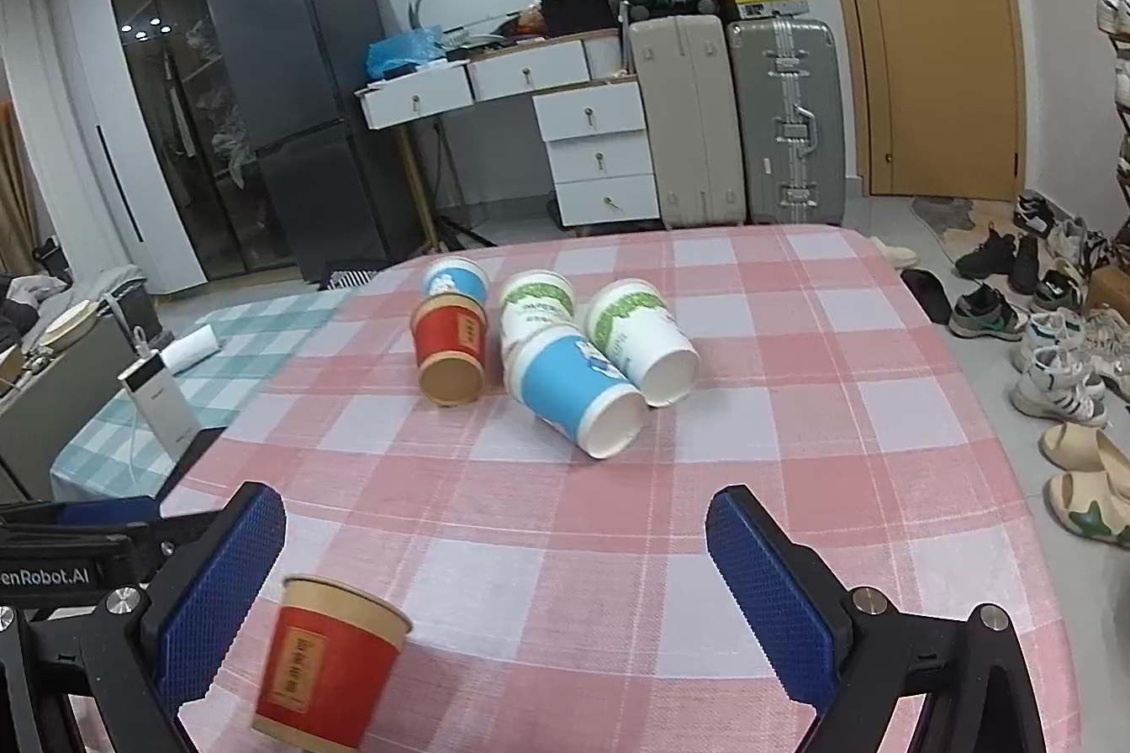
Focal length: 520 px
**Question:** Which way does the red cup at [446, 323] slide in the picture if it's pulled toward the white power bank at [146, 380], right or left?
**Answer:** Left

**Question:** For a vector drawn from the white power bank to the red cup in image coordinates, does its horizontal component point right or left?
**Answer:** Right

